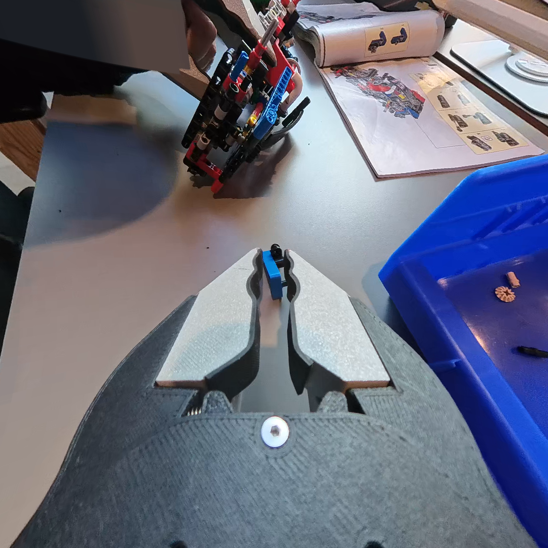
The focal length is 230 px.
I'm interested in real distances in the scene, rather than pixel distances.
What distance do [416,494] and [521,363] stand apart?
185 mm

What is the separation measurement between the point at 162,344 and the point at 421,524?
0.073m

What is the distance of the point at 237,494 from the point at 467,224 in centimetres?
15.8

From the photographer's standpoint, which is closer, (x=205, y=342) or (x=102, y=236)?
(x=205, y=342)

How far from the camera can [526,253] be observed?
19.5 centimetres

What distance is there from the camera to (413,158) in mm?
257

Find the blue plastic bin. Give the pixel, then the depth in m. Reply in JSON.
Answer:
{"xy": [444, 311], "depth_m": 0.124}

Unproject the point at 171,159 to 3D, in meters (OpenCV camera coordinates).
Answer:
(-0.114, -0.126, 0.254)

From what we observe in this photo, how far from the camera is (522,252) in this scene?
7.50 inches

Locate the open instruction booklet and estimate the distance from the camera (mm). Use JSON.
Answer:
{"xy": [415, 118], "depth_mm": 294}

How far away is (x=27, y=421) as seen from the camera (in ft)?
0.456

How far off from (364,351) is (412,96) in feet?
1.298

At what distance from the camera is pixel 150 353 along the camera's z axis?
7.1 cm

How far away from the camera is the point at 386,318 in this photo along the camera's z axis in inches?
6.82

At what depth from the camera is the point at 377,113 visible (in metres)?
0.297

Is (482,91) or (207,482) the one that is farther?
(482,91)

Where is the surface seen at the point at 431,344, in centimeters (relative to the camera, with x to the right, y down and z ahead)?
(8.8, 3.9, 12.9)

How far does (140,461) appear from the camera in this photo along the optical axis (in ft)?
0.148

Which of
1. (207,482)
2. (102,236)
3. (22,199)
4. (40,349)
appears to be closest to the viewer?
(207,482)
